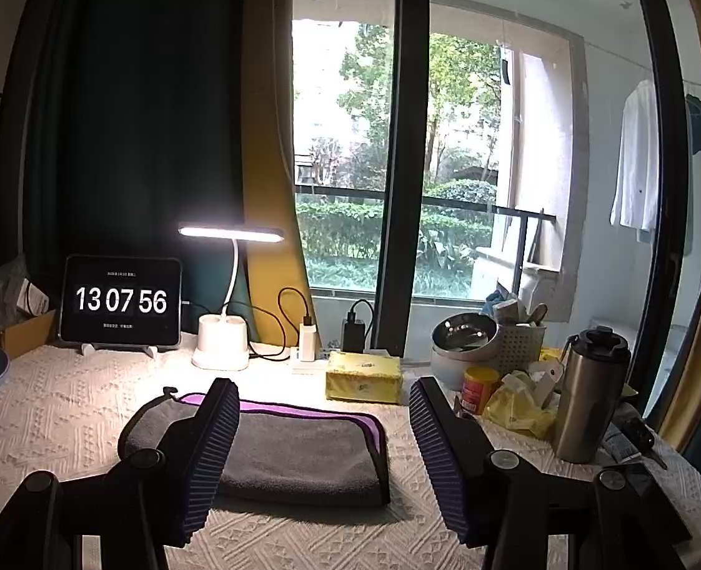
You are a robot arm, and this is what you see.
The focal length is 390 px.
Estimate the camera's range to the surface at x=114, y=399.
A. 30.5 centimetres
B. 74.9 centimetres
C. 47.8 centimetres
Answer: C.
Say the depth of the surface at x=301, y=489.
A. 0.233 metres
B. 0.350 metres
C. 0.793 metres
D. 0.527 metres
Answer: B.
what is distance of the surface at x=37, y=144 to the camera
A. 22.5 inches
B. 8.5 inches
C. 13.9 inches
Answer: A.
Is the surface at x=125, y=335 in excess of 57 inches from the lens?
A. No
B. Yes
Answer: A.
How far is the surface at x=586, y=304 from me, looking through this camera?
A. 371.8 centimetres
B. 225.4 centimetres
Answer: B.
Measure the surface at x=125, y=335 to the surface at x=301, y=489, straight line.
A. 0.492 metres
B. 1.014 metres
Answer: A.
